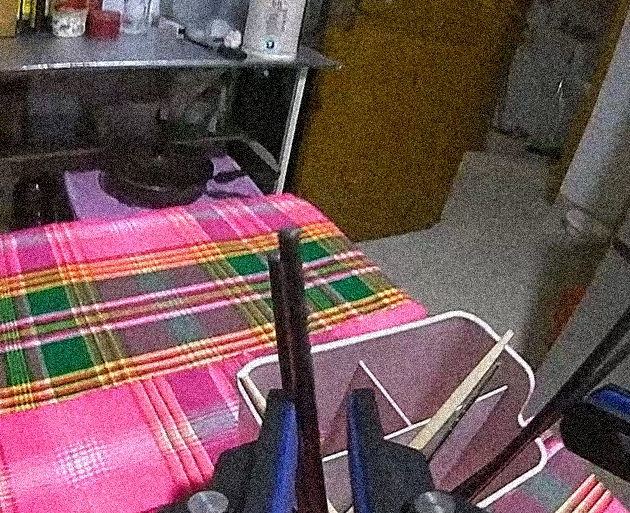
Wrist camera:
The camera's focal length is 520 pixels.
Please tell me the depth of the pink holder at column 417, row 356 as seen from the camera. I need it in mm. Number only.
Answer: 283
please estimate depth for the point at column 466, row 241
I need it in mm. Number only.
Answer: 2236
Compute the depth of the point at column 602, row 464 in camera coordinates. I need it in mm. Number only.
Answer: 132
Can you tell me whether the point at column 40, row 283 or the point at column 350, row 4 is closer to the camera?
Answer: point at column 40, row 283
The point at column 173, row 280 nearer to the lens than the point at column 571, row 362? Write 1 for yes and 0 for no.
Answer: 1
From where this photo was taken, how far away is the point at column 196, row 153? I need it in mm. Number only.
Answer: 1395
